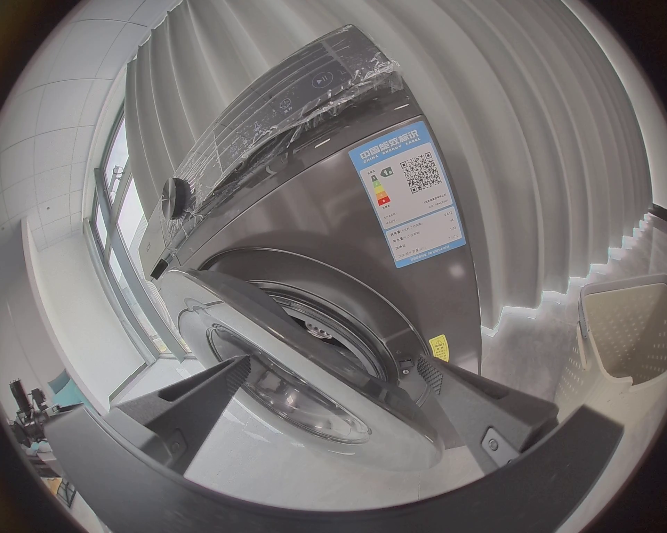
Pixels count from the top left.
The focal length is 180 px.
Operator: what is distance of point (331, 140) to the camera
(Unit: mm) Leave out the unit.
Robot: 129
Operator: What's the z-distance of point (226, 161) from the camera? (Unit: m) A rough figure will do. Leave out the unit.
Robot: 0.15
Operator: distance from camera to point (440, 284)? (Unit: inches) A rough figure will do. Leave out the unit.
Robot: 6
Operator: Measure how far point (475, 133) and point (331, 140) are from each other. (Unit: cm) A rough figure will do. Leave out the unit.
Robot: 64
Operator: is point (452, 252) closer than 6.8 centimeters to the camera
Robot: nope
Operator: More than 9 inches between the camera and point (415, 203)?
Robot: nope
